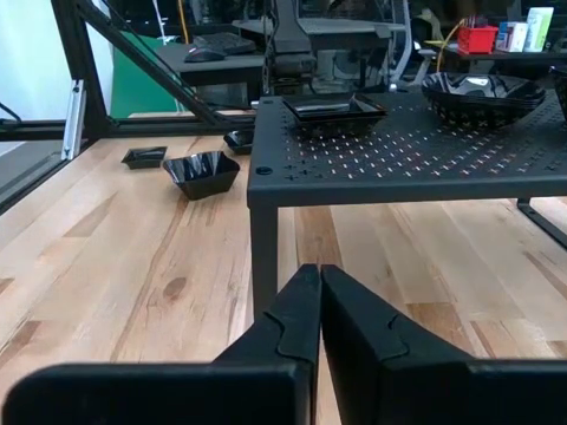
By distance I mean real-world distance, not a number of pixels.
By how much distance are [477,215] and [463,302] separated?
0.16 m

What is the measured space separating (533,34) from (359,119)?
9.364ft

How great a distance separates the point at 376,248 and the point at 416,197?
0.19 metres

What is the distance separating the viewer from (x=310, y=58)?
66.8cm

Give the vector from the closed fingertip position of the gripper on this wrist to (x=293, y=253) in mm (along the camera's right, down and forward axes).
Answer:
(-1, 21, 270)

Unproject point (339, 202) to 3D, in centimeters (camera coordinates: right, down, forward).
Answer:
(2.9, -0.5, 19.7)

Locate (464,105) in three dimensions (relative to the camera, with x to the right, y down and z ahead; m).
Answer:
(0.126, -0.074, 0.265)

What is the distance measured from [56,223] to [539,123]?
1.578 feet

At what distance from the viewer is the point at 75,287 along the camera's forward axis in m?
0.34

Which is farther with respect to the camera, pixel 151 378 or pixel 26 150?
pixel 26 150

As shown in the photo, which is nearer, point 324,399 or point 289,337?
point 289,337

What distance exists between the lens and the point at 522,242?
0.39 metres

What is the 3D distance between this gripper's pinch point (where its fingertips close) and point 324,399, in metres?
0.17

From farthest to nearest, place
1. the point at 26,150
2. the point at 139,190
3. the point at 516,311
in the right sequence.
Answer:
the point at 26,150
the point at 139,190
the point at 516,311

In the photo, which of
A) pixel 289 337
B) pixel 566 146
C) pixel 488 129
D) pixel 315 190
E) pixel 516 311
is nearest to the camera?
pixel 289 337

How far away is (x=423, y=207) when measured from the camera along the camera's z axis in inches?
17.90

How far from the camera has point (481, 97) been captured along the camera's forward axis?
26.1cm

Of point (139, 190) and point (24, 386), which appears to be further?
point (139, 190)

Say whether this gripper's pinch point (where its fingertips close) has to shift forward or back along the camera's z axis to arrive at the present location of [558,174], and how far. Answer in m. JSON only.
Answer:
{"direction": "forward", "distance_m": 0.094}

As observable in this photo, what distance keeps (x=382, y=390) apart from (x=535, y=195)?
0.19 meters

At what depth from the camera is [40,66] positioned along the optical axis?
2483 mm

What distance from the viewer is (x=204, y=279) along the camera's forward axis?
346 millimetres

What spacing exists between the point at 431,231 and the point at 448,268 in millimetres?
64

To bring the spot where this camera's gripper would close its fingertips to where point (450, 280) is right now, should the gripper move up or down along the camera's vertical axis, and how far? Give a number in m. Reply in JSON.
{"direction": "down", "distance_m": 0.041}

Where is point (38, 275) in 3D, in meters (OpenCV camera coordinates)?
(-0.228, 0.059, 0.353)

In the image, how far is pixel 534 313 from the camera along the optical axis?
301 mm

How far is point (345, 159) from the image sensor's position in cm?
22.3
